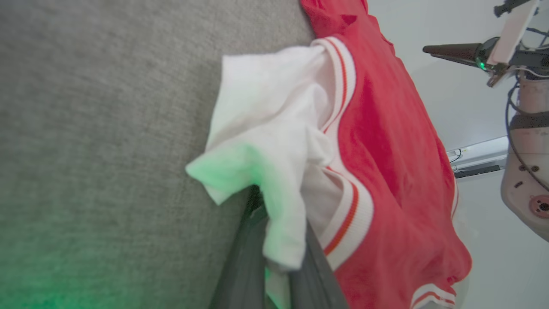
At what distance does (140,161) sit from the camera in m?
0.068

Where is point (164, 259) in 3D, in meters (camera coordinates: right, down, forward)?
(-0.036, 0.036, 0.069)

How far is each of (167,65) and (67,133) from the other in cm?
3.8

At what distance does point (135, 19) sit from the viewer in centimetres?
7.4

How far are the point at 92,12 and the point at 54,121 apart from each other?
3.8cm

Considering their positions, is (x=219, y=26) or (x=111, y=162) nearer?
(x=111, y=162)

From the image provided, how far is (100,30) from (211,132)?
0.048 metres

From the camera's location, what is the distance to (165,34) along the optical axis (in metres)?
0.079

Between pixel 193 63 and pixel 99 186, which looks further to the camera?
pixel 193 63

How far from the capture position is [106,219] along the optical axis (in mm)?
61

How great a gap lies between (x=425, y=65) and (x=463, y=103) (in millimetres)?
340

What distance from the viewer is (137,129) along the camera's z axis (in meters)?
0.069

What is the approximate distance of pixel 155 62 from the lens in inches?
2.96

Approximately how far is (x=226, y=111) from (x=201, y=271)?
60mm

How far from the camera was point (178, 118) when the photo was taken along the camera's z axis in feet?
0.251

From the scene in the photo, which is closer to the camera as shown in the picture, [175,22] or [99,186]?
[99,186]

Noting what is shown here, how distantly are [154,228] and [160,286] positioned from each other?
0.062ft

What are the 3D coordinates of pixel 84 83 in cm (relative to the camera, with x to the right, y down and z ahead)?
(-5.7, -2.0, 6.2)

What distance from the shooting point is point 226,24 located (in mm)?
97

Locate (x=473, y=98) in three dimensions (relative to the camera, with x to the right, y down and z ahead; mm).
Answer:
(787, -200, 803)

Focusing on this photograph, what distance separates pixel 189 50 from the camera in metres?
0.084
